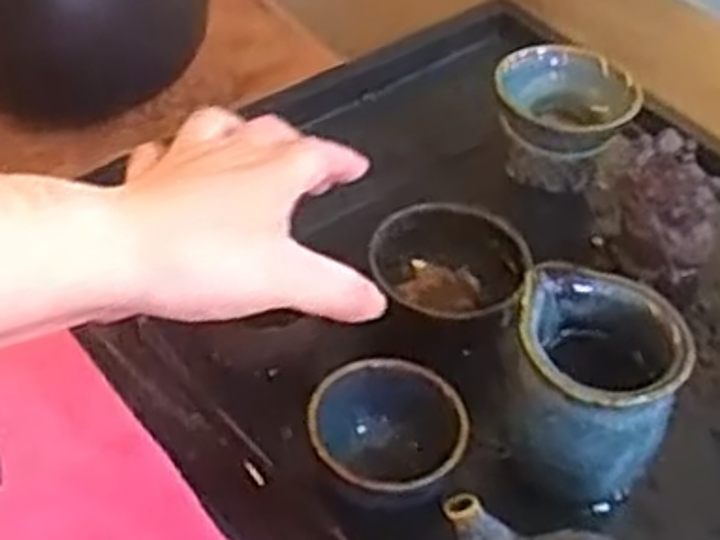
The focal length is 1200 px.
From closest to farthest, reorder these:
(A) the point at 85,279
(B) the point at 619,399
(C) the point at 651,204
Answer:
(A) the point at 85,279
(B) the point at 619,399
(C) the point at 651,204

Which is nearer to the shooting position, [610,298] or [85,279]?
[85,279]

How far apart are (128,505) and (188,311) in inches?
3.34

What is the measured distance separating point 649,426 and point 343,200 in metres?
0.23

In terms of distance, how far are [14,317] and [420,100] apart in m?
0.35

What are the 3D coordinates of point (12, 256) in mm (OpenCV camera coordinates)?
(-109, -4, 381)

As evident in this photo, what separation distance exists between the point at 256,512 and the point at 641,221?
22.7cm

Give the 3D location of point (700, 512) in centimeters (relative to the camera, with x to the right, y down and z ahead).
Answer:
(14.5, 10.3, 50.8)

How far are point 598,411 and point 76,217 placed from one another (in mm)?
201

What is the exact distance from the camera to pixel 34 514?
1.502 feet

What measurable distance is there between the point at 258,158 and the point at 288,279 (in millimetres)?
54

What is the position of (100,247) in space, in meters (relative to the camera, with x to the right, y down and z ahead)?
(-0.087, -0.008, 0.404)

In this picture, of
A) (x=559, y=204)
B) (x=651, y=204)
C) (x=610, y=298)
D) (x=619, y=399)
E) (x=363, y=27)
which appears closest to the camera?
(x=619, y=399)

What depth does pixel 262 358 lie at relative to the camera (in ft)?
1.75

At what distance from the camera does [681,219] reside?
1.848 ft

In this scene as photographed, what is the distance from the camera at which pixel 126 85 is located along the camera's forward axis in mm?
629

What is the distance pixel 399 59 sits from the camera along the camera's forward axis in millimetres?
706

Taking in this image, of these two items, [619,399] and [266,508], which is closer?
[619,399]

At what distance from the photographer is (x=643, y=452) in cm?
47.6

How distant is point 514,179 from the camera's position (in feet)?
2.12

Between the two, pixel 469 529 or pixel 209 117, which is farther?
pixel 209 117

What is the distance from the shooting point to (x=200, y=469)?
518mm

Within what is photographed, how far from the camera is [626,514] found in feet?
1.65
